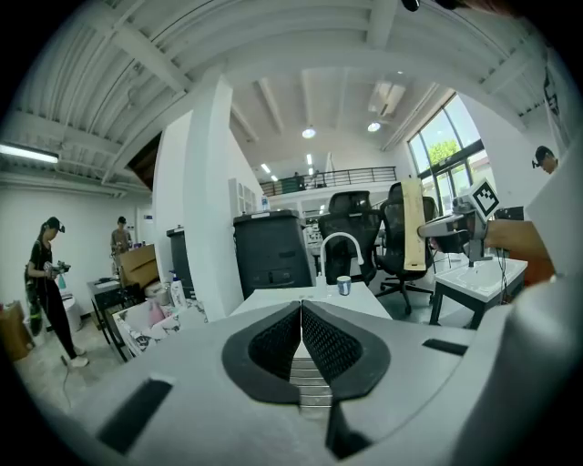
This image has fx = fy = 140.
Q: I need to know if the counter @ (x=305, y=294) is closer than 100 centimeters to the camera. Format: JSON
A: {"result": true}
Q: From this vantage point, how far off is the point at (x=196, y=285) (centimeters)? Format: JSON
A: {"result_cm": 73.0}
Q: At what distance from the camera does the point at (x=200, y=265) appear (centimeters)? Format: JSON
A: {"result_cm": 71.5}
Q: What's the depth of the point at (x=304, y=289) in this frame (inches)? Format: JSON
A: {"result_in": 32.0}
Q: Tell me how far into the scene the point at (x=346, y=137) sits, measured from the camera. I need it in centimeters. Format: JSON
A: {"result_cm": 553.7}
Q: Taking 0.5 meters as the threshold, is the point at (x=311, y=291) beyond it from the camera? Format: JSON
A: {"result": true}
